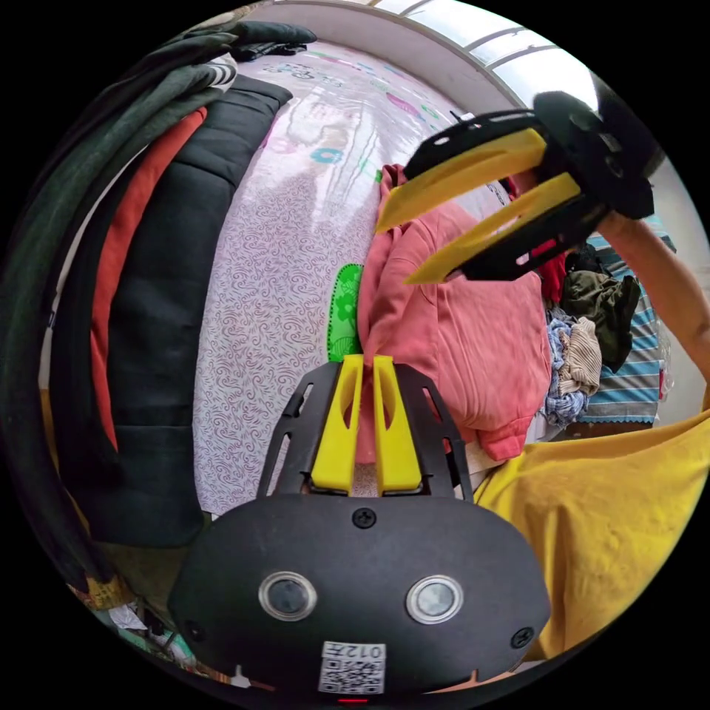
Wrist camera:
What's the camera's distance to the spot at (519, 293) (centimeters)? The camera is 35.3 cm from the spot at (519, 293).
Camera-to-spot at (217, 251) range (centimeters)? About 14.4 cm from the camera.
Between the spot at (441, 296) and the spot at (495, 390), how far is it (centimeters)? Around 15.6 cm, point to point.
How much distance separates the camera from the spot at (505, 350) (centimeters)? Close to 29.2 cm.
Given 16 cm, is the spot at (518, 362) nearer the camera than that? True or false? False
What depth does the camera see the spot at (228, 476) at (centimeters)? Roughly 13.3 cm.
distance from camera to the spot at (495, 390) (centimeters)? 25.6 cm from the camera.
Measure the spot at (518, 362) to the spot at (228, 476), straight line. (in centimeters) Around 44.6 cm.
